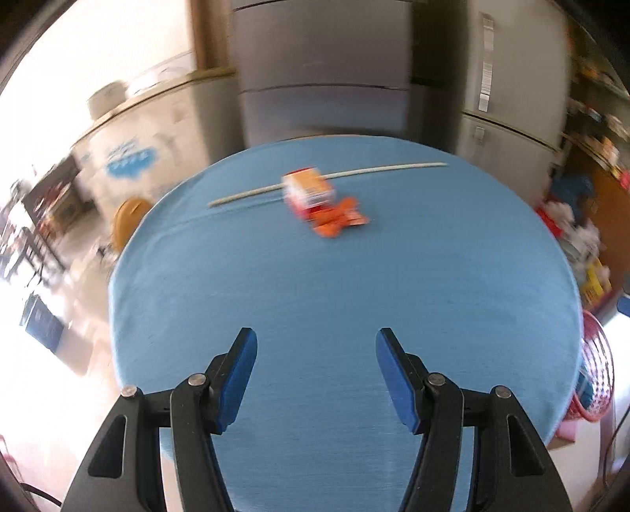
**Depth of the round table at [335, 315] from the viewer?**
Approximately 240 millimetres.

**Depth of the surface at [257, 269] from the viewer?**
Approximately 286 millimetres.

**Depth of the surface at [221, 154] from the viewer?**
Approximately 948 millimetres.

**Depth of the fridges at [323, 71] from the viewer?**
Approximately 556 millimetres.

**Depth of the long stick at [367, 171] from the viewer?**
Approximately 455 millimetres.

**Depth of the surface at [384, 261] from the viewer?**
Approximately 286 millimetres.

